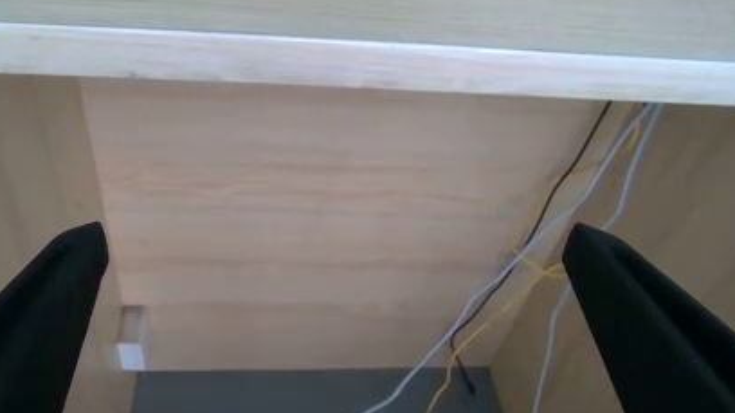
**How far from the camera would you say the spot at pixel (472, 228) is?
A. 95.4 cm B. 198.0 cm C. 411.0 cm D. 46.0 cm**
A.

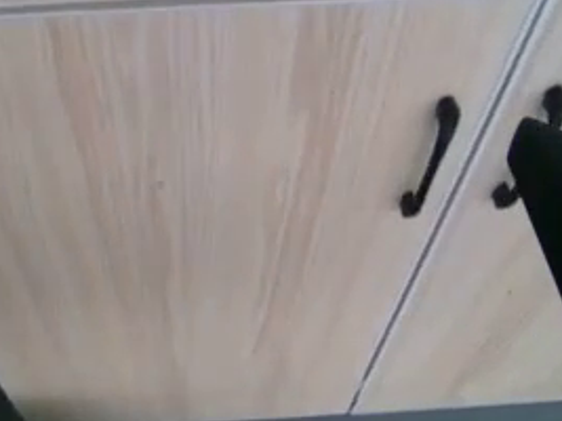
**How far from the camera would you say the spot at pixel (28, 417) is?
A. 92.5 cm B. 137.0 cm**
A.

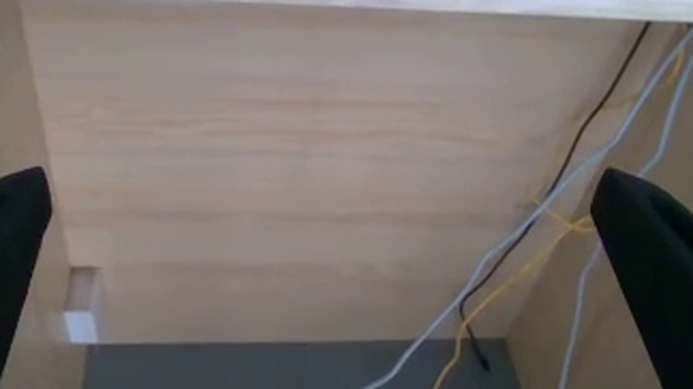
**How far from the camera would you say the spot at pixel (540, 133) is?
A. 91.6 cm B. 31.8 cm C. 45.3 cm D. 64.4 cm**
A.

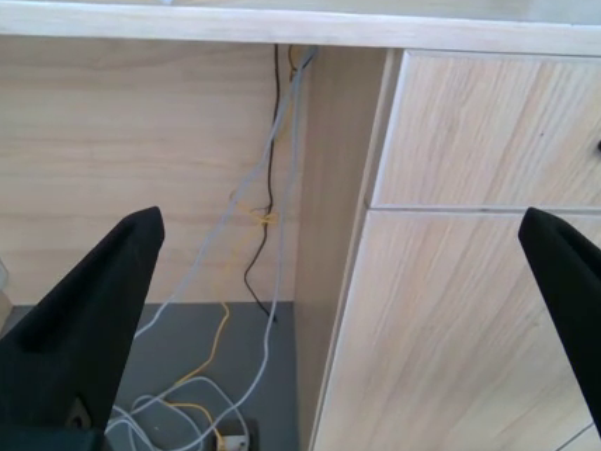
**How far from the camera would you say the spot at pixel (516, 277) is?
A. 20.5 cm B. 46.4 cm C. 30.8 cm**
B.

